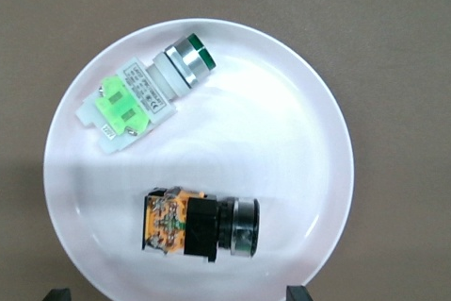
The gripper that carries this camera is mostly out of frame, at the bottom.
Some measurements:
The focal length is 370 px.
Q1. Gripper-to-white plate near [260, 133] alignment offset, please. Measure in millimeters. Answer in JSON. Count left and down as positive.
A1. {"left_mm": -48, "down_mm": -69}

Q2. gripper pushed 50 mm where it points... still short of the white plate? Answer in JSON.
A2. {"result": true}

